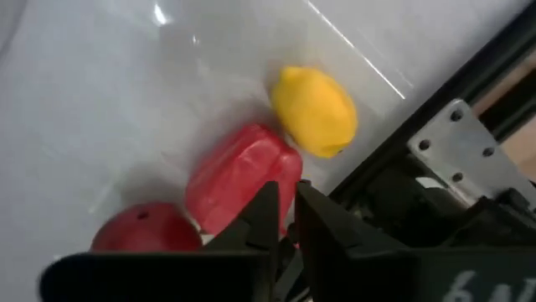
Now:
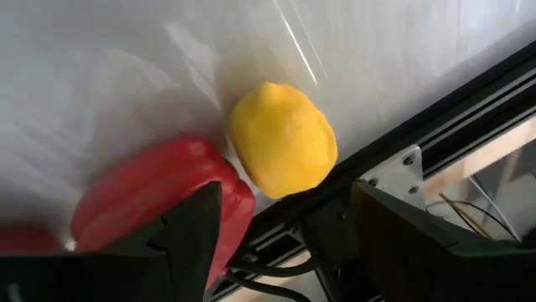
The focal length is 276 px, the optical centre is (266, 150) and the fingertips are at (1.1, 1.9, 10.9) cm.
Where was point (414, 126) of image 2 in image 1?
[453, 83]
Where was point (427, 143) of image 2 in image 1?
[475, 98]
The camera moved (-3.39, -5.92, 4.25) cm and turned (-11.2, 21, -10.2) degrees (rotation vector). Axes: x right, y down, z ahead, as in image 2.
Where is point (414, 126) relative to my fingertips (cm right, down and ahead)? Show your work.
In image 1: (453, 83)
Lens distortion: small
Corrected for the turn = (453, 83) rotated by (11.2, -21, 10.2) degrees = (348, 61)
Shift in x = 348 - 414 = -66 px
Pixels from centre = 348 - 266 = 82 px
Depth = (focal length · move right - pixels from centre · move ahead) / shift = (276 · (-3.39) - 82 · 4.25) / (-66) = (-935.64 - 348.5) / (-66) = -1284.14 / (-66) = 19.5 cm
Right of the camera = (x - centre x) · depth / focal length = (414 - 266) · 19.5 / 276 = 10.5 cm
Down from the camera = (y - centre y) · depth / focal length = (126 - 150) · 19.5 / 276 = -1.7 cm
From the fingertips = (right, down, depth) - fingertips = (10.5, -1.7, 19.5) - (1.1, 1.9, 10.9) = (9.4, -3.6, 8.6) cm
Between the fingers? no
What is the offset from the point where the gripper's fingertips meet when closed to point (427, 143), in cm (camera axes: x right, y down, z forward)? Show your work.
In image 1: (475, 98)
Lens distortion: small
Corrected for the turn = (475, 98) rotated by (11.2, -21, 10.2) degrees = (360, 79)
Shift in x = 360 - 427 = -67 px
Pixels from centre = 360 - 266 = 94 px
Depth = (focal length · move right - pixels from centre · move ahead) / shift = (276 · (-3.39) - 94 · 4.25) / (-67) = (-935.64 - 399.5) / (-67) = -1335.14 / (-67) = 19.9 cm
Right of the camera = (x - centre x) · depth / focal length = (427 - 266) · 19.9 / 276 = 11.6 cm
Down from the camera = (y - centre y) · depth / focal length = (143 - 150) · 19.9 / 276 = -0.5 cm
From the fingertips = (right, down, depth) - fingertips = (11.6, -0.5, 19.9) - (1.1, 1.9, 10.9) = (10.5, -2.4, 9.0) cm
Between the fingers? no
